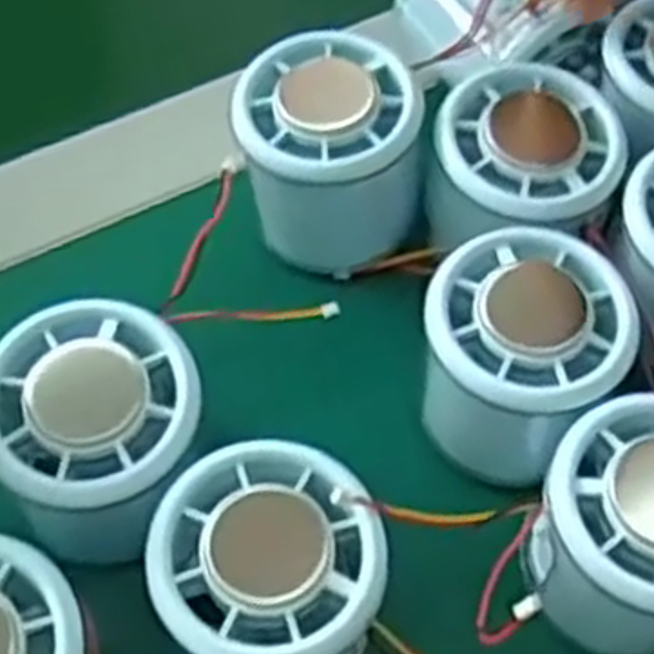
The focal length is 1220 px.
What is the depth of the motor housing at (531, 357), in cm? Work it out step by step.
Edges: (526, 227), (526, 488)
True size ≈ 7.5 cm
Apparent size = 488 - 227 = 261 px
Depth = focal length · true size / apparent size = 1220 · 7.5 / 261 = 35.1 cm
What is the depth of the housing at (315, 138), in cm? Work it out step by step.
Edges: (326, 29), (328, 276)
True size ≈ 7.9 cm
Apparent size = √((328 - 326)² + (276 - 29)²) = 247 px
Depth = focal length · true size / apparent size = 1220 · 7.9 / 247 = 39.0 cm
